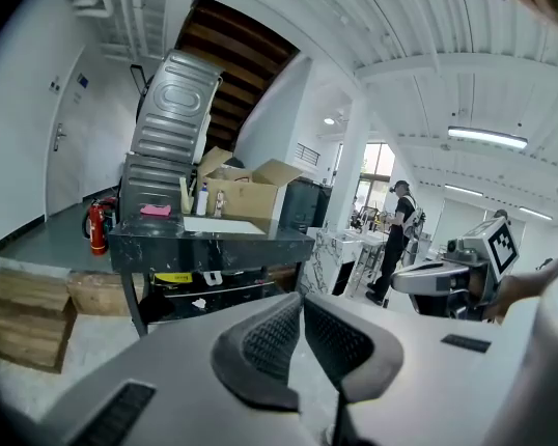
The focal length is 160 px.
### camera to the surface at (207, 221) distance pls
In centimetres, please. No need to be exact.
Roughly 84cm from the viewpoint.

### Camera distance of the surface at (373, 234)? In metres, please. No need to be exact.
I'd estimate 2.23m.

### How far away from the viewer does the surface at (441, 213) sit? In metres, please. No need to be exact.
The depth is 3.95m.

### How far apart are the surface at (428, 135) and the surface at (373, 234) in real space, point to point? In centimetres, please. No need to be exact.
223cm

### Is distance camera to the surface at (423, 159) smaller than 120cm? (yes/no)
no

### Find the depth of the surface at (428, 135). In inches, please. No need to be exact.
Around 74in.

